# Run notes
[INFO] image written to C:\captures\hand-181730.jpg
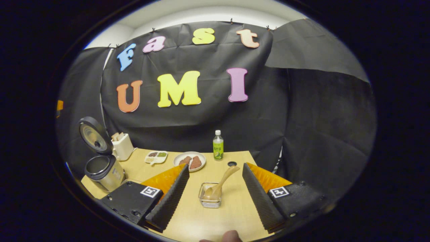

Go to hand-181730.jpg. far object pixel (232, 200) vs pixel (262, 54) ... Pixel (262, 54)
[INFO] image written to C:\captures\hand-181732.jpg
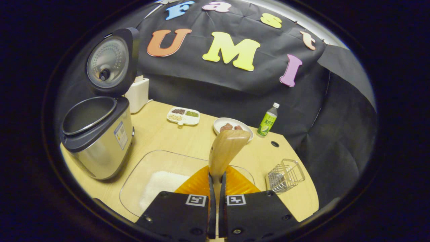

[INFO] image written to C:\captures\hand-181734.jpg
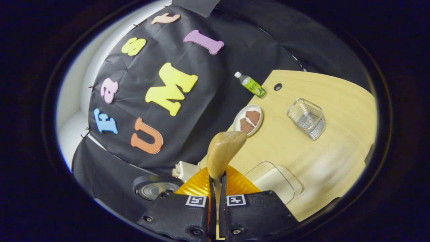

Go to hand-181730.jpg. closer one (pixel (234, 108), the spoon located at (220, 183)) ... The spoon located at (220, 183)
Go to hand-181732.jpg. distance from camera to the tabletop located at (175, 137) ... 381 mm
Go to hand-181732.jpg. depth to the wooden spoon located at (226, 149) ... 92 mm
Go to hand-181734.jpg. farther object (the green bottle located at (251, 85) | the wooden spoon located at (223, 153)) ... The green bottle
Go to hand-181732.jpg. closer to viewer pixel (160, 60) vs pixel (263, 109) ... Pixel (160, 60)
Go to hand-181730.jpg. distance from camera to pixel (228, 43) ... 698 mm
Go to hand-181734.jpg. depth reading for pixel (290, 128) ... 334 mm
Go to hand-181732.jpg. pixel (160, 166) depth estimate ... 246 mm
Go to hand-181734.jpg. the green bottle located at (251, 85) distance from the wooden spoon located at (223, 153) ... 504 mm
